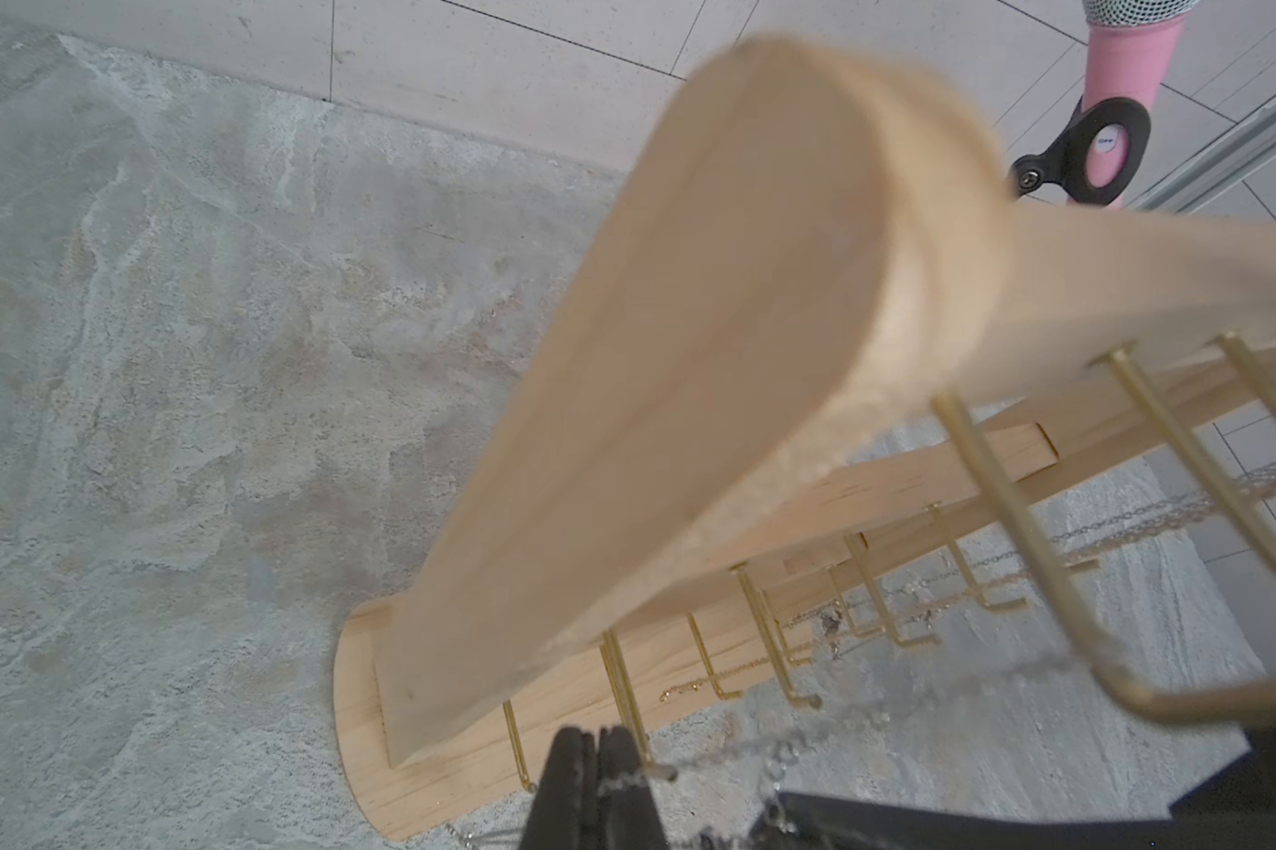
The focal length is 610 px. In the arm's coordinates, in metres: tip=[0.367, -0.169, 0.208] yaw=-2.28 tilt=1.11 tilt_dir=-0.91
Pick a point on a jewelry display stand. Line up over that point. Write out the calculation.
Jewelry display stand: at (697, 359)
Spot straight below the gripper: (417, 811)
Offset right in the image ≈ -0.020 m (as if seen from straight overhead; perspective puts the point's pixel right of the landing spot)
Offset up in the image ≈ 0.017 m
Image right, in the arm's axes = (cos(yaw), sin(yaw)) = (cos(-2.28), sin(-2.28)) = (-0.651, -0.759)
Image up, in the arm's axes = (-sin(yaw), cos(yaw)) = (0.759, -0.651)
Move = offset right × image right + offset up × image up = -0.020 × (-0.651, -0.759) + 0.017 × (0.759, -0.651) = (0.026, 0.004) m
Target = tip + move = (0.367, -0.169) + (0.026, 0.004) = (0.393, -0.165) m
Distance to move = √(0.026² + 0.004²) = 0.026 m
Lined up to begin with (within 0.02 m)? 0.026 ≥ 0.02, so no
